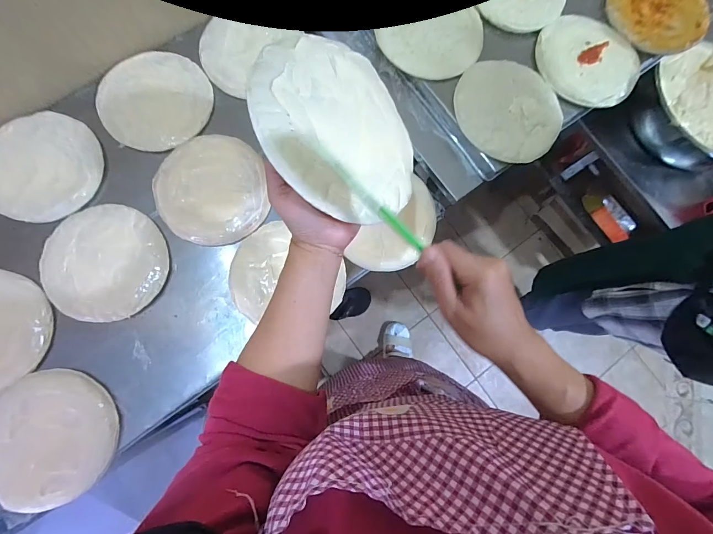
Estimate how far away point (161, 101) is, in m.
0.63
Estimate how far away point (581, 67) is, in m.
0.66
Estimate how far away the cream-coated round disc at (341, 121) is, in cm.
34.3
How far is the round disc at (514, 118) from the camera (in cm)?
62.6
